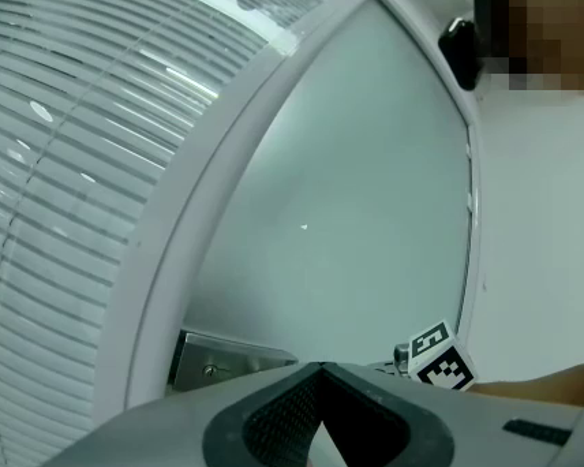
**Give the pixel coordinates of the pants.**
I don't see the pants anywhere in the frame.

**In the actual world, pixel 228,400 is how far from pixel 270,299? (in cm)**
From pixel 228,400 to pixel 270,299 it is 21 cm.

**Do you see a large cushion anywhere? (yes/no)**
no

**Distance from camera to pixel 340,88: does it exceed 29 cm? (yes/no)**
yes

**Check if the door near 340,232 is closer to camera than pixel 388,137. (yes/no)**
yes

